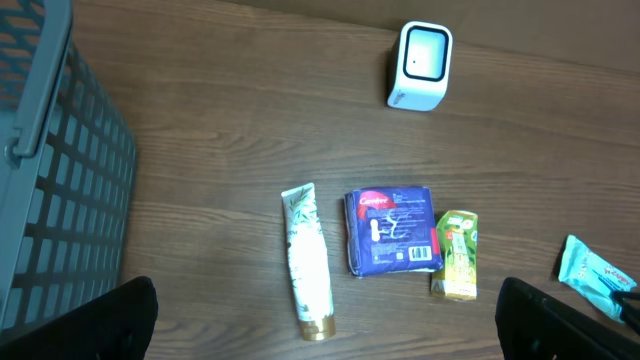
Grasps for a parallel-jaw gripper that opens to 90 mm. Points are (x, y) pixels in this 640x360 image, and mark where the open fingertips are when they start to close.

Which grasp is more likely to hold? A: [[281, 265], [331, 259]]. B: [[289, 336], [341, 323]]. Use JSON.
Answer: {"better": "A", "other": "off_balance"}

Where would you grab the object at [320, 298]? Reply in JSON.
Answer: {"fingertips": [[280, 262], [331, 255]]}

